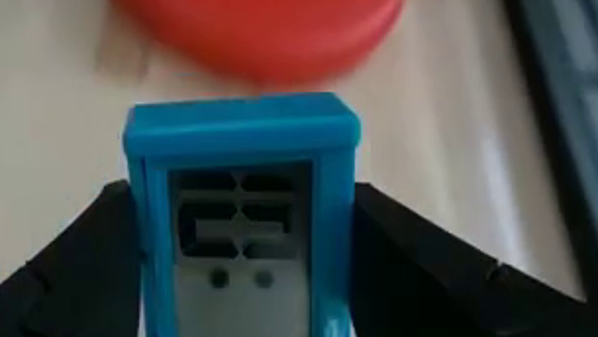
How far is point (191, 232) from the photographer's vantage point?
9.6 centimetres

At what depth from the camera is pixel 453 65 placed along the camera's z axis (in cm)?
32.3

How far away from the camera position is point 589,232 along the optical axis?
0.950 feet

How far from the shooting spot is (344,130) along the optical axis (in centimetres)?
9.2

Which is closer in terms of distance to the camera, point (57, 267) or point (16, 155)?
point (57, 267)

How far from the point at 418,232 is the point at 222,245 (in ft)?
0.093

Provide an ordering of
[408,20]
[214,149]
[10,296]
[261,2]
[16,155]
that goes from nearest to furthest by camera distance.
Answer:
[10,296] < [214,149] < [16,155] < [261,2] < [408,20]

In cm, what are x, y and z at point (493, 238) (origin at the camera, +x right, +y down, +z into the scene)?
(7.8, 2.8, 28.2)

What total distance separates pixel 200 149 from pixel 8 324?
1.52 inches

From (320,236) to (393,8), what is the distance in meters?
0.215

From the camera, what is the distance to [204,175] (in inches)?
3.70

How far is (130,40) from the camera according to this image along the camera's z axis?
259mm

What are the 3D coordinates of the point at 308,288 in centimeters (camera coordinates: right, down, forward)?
(0.1, 1.8, 10.1)

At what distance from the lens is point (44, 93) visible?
9.19 inches

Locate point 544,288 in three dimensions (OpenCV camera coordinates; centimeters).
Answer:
(2.6, 1.3, 7.5)

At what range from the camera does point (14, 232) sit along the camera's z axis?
20.7cm

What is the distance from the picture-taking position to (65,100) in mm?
236

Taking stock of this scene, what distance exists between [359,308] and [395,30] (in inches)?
9.57

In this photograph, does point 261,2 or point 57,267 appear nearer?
point 57,267

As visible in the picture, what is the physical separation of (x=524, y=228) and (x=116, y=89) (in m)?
0.181

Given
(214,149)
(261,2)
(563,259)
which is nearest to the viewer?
(214,149)

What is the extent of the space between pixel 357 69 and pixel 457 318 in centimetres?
23.5

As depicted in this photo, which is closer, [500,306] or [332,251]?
[500,306]
